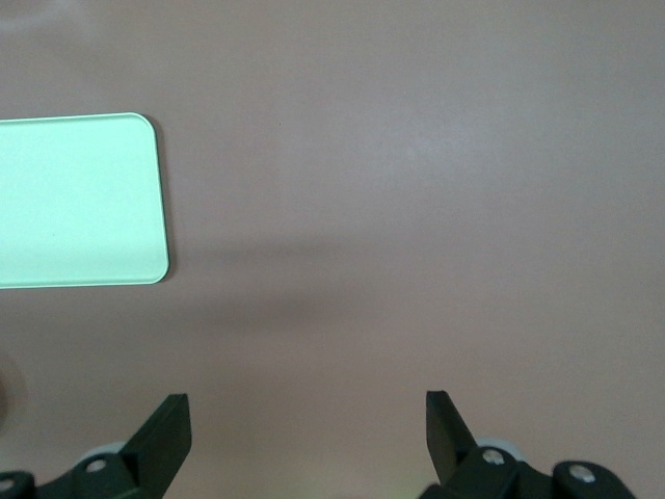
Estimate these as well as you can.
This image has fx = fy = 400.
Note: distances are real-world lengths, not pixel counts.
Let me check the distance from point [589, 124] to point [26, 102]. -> 85.4 cm.
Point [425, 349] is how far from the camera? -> 64.7 cm.
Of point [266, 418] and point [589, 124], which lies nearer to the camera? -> Point [589, 124].
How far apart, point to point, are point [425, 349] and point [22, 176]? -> 70.3 cm.
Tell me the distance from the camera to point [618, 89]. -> 56.7 cm.
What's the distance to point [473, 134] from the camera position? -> 58.9 cm.
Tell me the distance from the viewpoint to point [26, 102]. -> 62.3 cm.
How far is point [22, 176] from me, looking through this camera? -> 63.7 cm.
